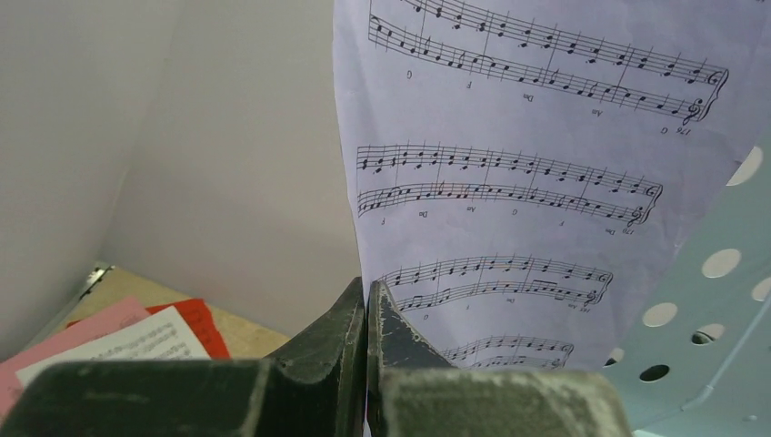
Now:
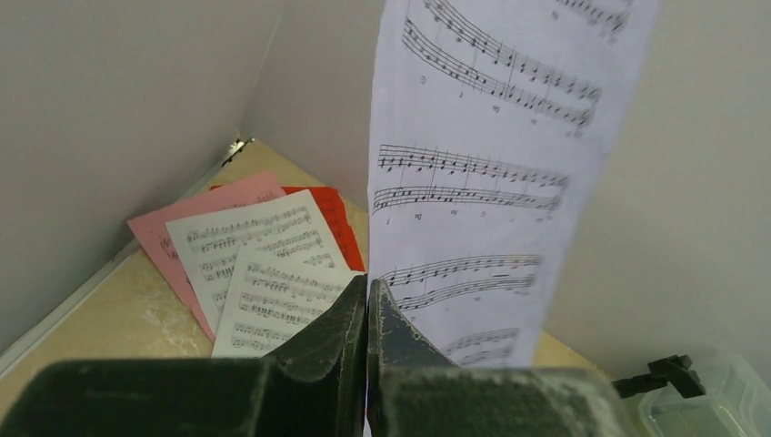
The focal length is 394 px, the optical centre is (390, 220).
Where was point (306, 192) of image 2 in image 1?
[171, 308]
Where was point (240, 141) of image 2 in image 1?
[99, 269]
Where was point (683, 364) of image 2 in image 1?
hidden
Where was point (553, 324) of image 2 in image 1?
hidden
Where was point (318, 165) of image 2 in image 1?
[181, 280]
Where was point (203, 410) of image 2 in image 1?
on the gripper
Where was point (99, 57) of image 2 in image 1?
out of view
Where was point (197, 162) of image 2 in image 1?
[51, 303]
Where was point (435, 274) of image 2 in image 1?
moved
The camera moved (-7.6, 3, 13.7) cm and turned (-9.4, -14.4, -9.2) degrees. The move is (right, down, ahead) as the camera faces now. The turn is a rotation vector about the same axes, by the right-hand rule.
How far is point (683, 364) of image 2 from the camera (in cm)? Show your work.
Same point in image 1: hidden, so can't triangulate
Depth by eye ≈ 49.6 cm
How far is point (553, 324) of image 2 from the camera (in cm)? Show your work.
Same point in image 1: hidden, so can't triangulate
Depth by eye ≈ 73.4 cm
